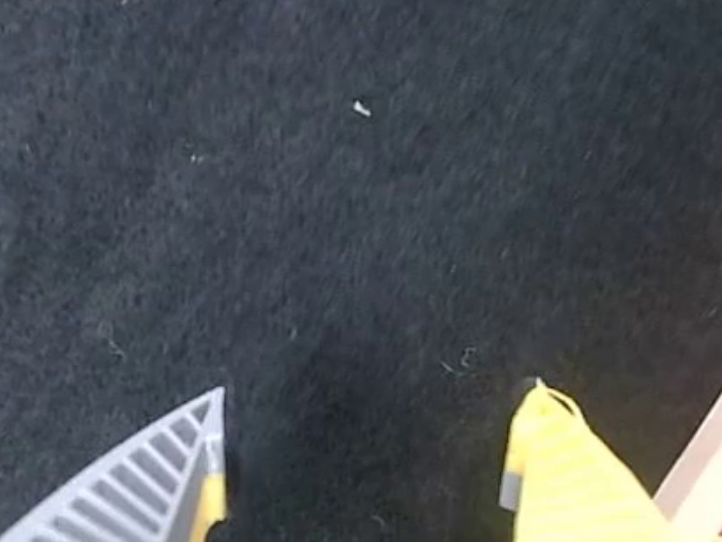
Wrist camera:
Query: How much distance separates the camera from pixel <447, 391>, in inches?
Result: Pixel <447, 391> sits about 6.0 in away.
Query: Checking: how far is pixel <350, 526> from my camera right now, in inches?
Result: 5.9 in or so.
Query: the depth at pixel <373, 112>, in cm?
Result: Roughly 15.0 cm from the viewpoint.
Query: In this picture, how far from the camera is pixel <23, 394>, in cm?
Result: It's about 13.9 cm away.
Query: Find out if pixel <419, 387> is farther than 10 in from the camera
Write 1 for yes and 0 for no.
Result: 0
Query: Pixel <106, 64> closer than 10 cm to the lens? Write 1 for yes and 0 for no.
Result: 0
